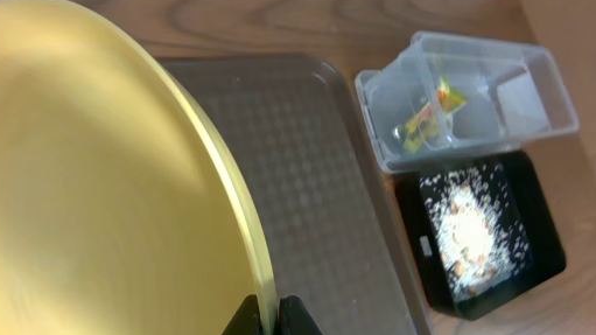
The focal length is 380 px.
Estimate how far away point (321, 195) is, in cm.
42.3
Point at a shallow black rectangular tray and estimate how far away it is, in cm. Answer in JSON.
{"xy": [546, 266], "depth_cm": 55.6}
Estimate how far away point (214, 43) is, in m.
0.410
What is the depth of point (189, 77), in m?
0.381
